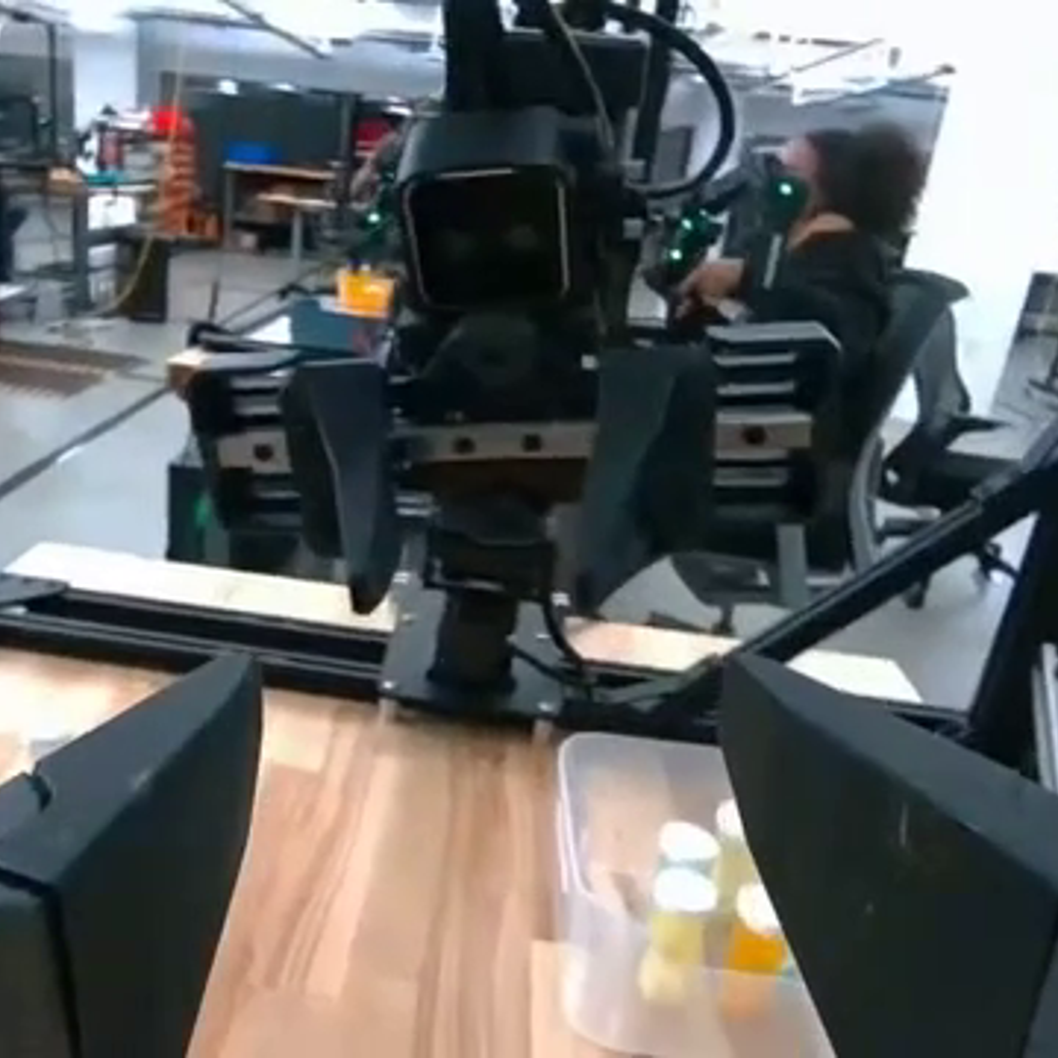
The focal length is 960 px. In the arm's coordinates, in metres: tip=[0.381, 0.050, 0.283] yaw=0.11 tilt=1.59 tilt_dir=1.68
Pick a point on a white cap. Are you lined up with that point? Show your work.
White cap: pixel (683, 886)
Where the gripper would land if lowered straight down: below the picture
Gap right in the picture ≈ 0.128 m
Gap up in the picture ≈ 0.257 m
Picture right, in the arm's axes = (cos(yaw), sin(yaw)) = (cos(0.11), sin(0.11)) = (0.994, 0.110)
Picture up, in the arm's axes = (-sin(yaw), cos(yaw)) = (-0.110, 0.994)
Move = gap right × picture right + gap up × picture up = 0.128 × (0.994, 0.110) + 0.257 × (-0.110, 0.994) = (0.099, 0.270) m
Target = tip + move = (0.381, 0.050) + (0.099, 0.270) = (0.480, 0.320) m
Length of the move = √(0.099² + 0.270²) = 0.288 m
Lined up (within 0.02 m)? 0.288 ≥ 0.02, so no
